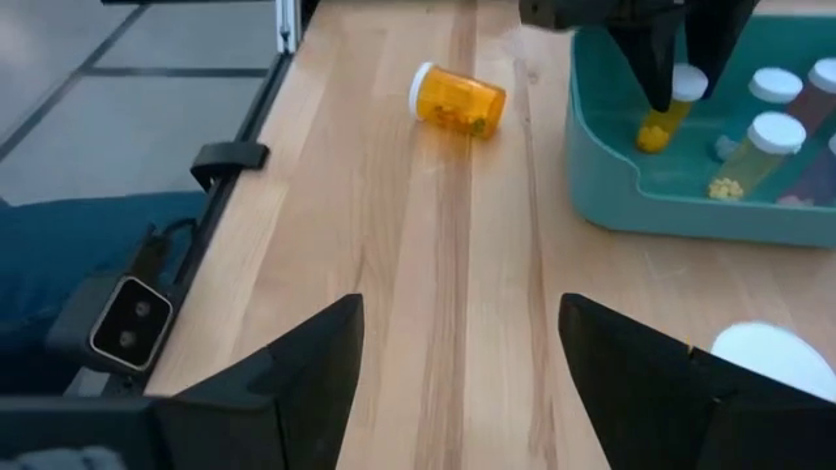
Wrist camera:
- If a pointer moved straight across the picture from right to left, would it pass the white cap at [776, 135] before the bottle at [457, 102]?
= yes
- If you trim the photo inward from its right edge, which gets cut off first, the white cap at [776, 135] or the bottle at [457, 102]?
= the white cap
